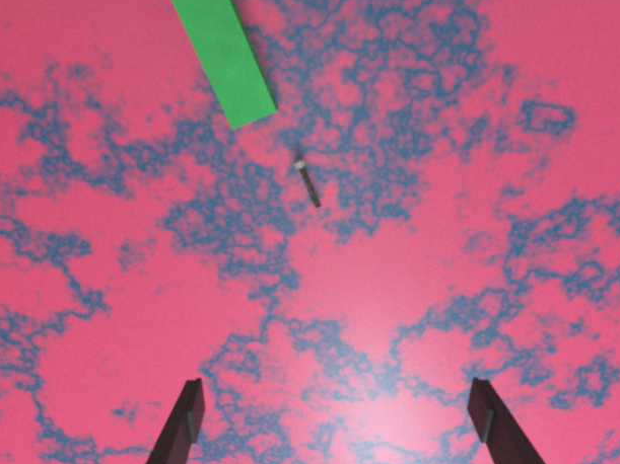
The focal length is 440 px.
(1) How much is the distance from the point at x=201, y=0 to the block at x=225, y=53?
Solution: about 3.5 centimeters
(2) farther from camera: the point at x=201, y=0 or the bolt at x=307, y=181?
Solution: the bolt at x=307, y=181
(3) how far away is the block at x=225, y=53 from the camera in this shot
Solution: about 29.8 centimeters
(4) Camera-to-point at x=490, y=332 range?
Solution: about 41.8 centimeters
